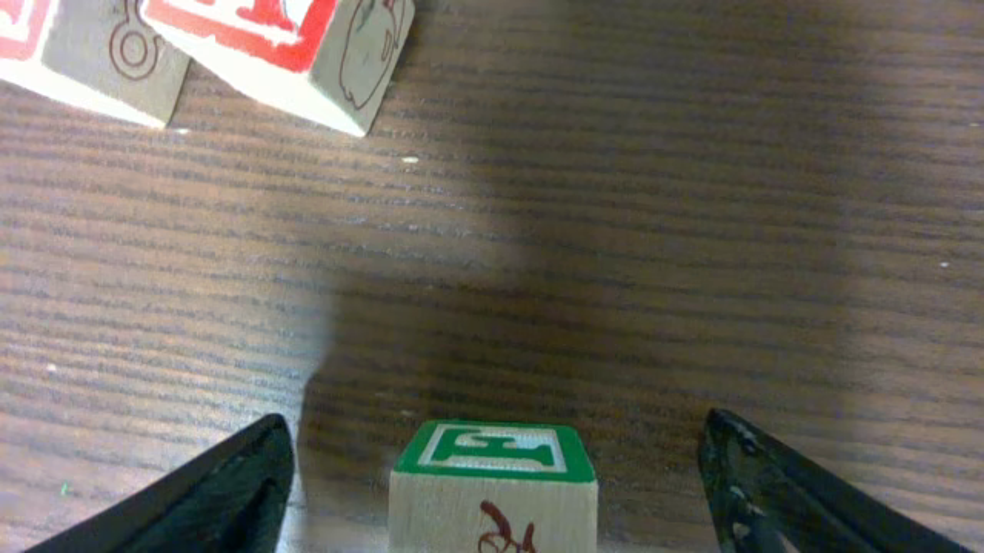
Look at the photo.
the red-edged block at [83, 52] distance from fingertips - 4.1 inches
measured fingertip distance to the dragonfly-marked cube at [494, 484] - 1.0 inches
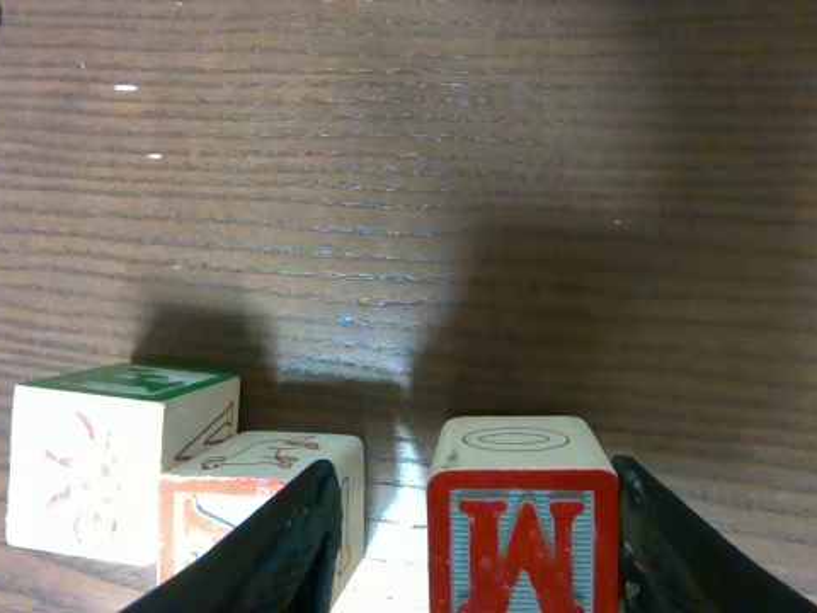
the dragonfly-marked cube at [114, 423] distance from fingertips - 2.5 inches
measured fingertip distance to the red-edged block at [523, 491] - 0.7 inches
